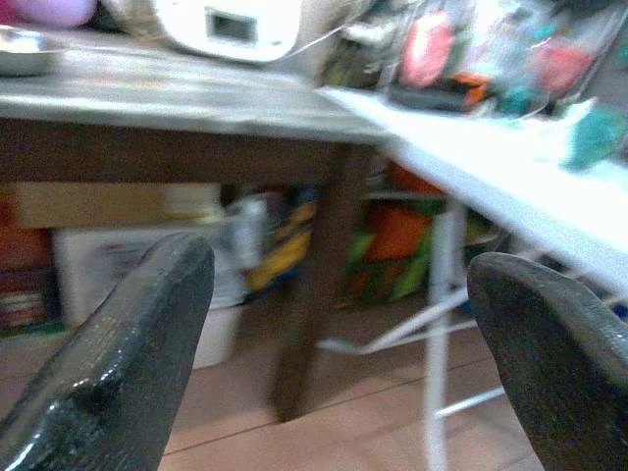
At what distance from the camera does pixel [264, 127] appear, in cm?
The z-distance from the camera to pixel [264, 127] is 46 cm.
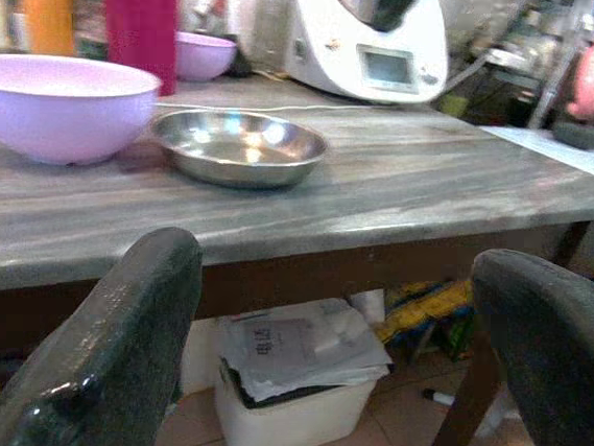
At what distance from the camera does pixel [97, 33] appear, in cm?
The z-distance from the camera to pixel [97, 33] is 63 cm.
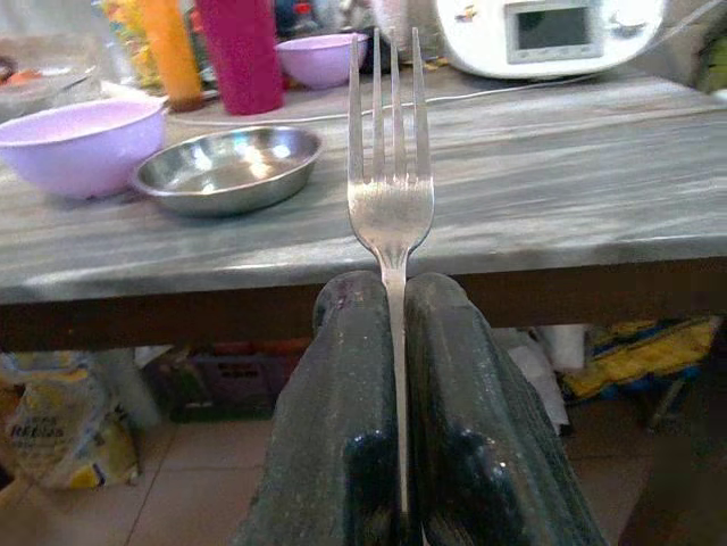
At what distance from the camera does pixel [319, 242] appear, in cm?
The z-distance from the camera to pixel [319, 242] is 30 cm.
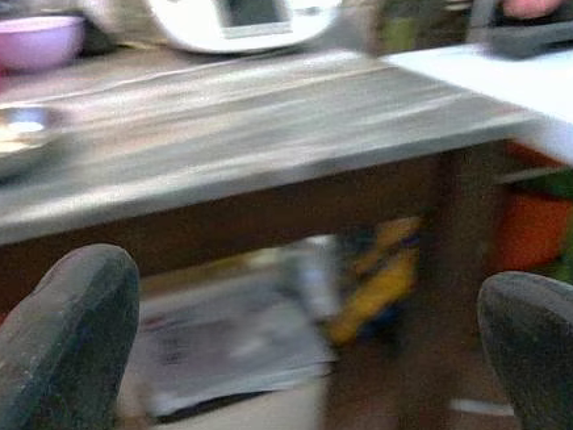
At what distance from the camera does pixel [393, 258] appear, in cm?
The z-distance from the camera to pixel [393, 258] is 90 cm.
